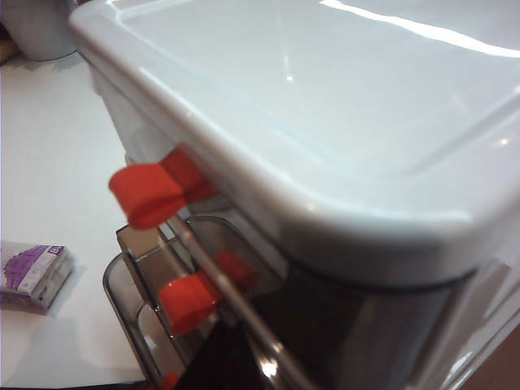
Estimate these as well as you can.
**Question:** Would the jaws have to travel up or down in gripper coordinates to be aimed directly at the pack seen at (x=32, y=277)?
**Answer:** down

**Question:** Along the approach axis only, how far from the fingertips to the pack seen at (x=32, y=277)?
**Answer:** 16.2 cm

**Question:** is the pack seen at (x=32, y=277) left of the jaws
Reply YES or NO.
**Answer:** YES

